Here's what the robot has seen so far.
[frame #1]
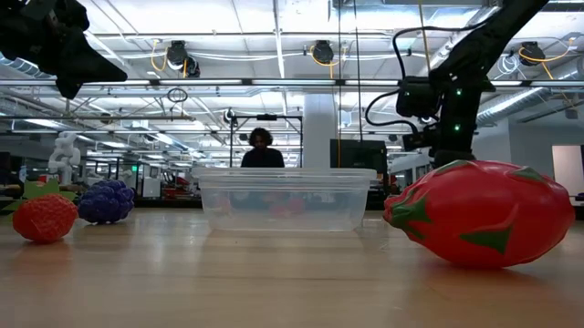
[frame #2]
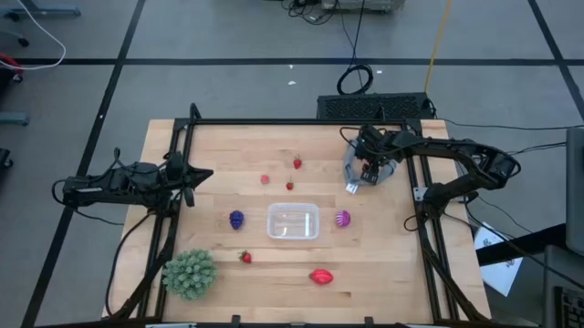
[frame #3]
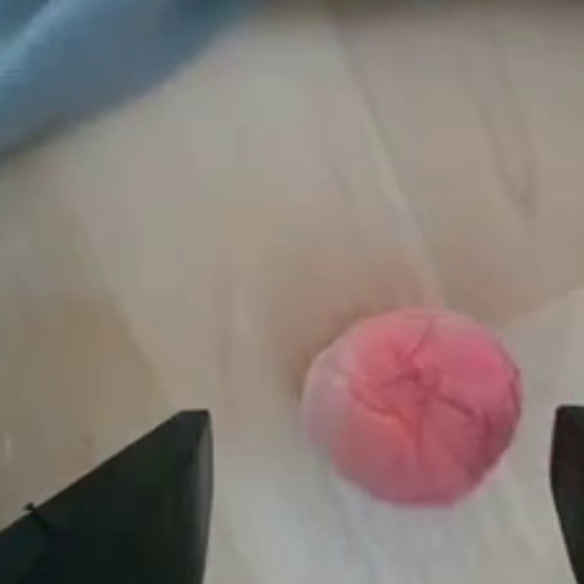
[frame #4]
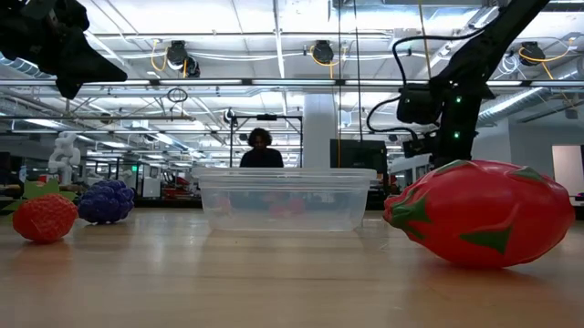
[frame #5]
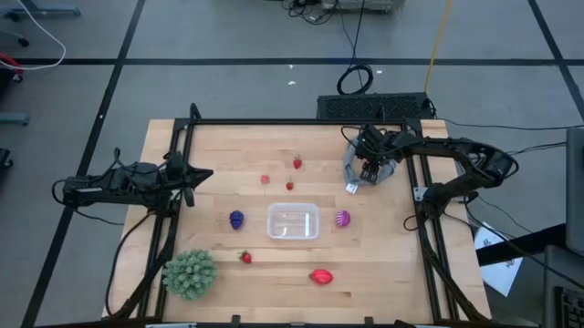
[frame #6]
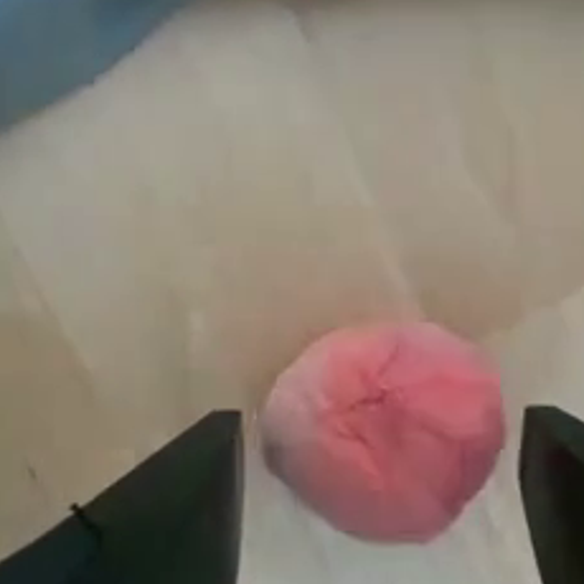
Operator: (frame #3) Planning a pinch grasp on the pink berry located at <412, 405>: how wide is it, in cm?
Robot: 2.7
